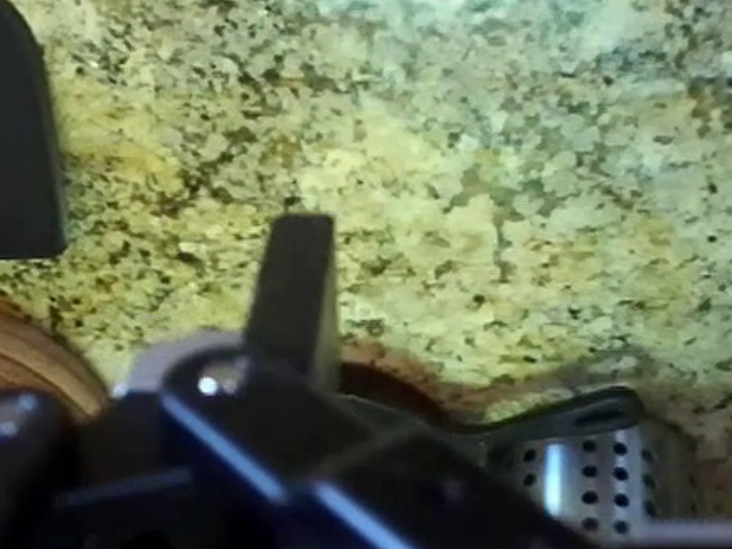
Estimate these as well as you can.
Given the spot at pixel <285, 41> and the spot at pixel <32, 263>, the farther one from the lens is the spot at pixel <32, 263>.
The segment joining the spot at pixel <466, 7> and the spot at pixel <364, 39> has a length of five centimetres.
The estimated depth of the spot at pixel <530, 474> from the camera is sixty-three centimetres.
